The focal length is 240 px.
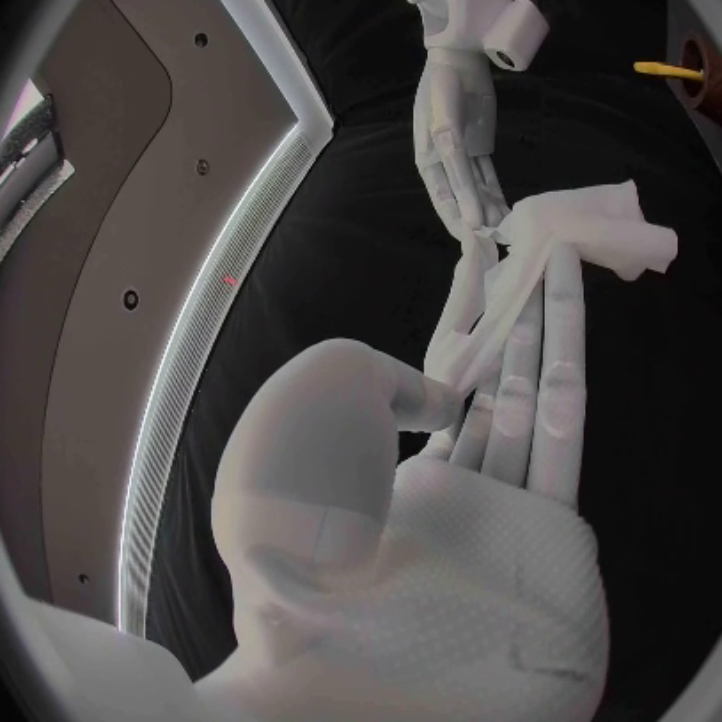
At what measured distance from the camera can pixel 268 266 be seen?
1123 mm

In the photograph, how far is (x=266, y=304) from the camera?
1.018 meters

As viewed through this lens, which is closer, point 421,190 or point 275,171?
point 421,190

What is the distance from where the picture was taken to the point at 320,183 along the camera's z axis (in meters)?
1.160

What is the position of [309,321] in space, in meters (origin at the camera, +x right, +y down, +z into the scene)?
(-0.180, -0.108, 0.830)

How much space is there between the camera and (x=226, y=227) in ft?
3.510

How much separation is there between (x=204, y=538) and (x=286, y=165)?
155.1 cm

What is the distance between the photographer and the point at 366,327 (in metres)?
0.689

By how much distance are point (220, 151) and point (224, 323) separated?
71.4 centimetres

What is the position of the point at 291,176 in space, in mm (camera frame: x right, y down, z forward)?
(-429, -863, 1243)

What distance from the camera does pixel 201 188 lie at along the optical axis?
926mm

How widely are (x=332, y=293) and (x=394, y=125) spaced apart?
855 millimetres

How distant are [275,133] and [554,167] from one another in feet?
4.447

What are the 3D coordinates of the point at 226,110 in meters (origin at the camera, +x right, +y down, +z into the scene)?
(-0.709, -0.979, 0.862)

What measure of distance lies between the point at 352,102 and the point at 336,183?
57.5 centimetres

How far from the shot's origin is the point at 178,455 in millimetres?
1081

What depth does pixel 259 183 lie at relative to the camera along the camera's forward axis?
3.696ft

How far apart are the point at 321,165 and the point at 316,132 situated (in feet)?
0.786

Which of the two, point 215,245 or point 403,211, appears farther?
point 215,245

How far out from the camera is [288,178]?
1.232 m

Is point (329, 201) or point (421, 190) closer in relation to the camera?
point (421, 190)
